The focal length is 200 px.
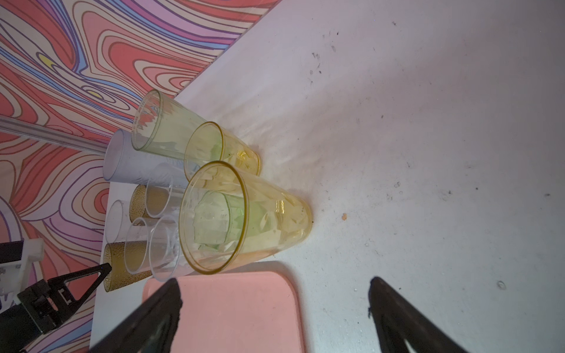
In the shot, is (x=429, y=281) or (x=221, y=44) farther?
(x=221, y=44)

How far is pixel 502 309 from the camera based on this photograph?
152 millimetres

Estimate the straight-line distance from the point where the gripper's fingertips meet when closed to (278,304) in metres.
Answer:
0.191

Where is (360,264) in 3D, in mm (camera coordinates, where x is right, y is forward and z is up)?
(96, 213, -90)

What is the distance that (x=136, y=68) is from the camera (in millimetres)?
503

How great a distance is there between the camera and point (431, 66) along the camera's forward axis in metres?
0.209

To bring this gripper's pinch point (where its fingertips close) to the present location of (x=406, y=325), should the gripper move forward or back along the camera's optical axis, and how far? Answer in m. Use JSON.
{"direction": "back", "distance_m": 0.026}

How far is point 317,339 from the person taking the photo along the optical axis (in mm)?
223

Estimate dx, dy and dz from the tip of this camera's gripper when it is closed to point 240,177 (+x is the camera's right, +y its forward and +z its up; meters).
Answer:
(-0.021, 0.051, 0.049)

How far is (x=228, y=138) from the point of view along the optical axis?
25.1cm

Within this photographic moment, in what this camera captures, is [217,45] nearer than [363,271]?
No

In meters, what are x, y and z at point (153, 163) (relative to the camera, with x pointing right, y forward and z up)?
(-0.201, 0.340, 0.020)

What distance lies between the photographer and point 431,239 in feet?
0.600

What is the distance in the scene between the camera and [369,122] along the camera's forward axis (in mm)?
235

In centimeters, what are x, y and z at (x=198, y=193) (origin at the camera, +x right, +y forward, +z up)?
(-6.9, 18.8, -1.6)

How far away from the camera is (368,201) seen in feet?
0.721

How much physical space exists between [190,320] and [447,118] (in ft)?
1.480

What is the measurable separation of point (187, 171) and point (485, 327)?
33.1 cm

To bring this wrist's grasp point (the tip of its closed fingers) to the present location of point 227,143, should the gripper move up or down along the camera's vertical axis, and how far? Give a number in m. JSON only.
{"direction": "up", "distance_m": 0.088}

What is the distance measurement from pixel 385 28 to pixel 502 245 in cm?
24.3

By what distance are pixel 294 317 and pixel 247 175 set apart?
0.607ft

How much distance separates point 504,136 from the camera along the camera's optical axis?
16.9 centimetres

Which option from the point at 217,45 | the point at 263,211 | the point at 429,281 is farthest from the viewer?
the point at 217,45

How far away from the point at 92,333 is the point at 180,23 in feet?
2.667

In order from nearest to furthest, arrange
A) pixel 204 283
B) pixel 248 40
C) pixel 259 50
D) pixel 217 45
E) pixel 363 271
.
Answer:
pixel 363 271
pixel 204 283
pixel 259 50
pixel 248 40
pixel 217 45

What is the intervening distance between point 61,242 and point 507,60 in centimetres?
102.6

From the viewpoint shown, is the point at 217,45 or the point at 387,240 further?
the point at 217,45
